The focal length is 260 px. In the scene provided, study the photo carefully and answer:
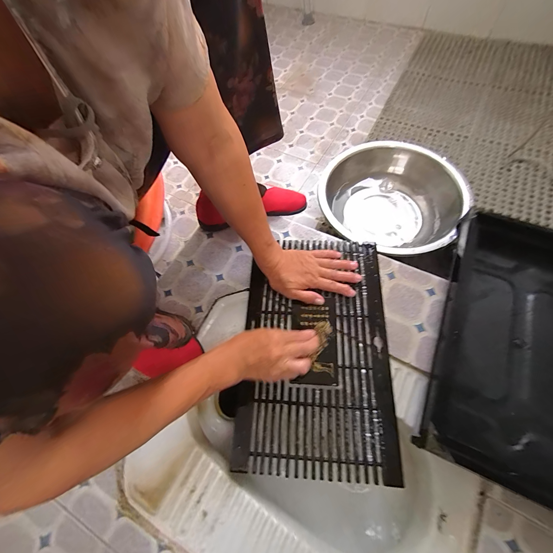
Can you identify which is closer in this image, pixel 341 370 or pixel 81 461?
pixel 81 461

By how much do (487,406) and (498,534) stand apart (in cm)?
14.9

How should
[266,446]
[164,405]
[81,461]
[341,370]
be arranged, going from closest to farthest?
1. [81,461]
2. [164,405]
3. [266,446]
4. [341,370]

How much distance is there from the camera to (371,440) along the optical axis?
38.0 cm

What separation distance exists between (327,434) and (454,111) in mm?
1047

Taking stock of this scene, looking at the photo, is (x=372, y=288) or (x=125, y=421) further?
(x=372, y=288)

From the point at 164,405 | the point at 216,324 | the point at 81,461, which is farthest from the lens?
the point at 216,324

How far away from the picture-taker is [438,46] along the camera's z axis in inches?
40.45

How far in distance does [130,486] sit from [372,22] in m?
1.743

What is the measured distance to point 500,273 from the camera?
47.7 cm

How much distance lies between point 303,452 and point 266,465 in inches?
2.23

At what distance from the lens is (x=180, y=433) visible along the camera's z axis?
16.28 inches

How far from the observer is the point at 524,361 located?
0.410m

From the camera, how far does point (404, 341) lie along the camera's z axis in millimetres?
441

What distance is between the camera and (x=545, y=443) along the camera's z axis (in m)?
0.357

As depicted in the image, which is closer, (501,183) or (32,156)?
(32,156)

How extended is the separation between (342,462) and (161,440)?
27.8cm

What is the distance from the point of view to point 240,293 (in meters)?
0.506

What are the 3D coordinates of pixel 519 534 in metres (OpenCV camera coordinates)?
(0.305, 0.324, 0.326)

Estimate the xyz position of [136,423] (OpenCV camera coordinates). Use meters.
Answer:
(-0.153, 0.161, 0.283)

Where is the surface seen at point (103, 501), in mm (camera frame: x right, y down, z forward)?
(-248, 322, 371)

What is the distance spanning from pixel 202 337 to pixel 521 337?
21.14 inches

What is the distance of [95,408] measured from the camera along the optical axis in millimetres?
264
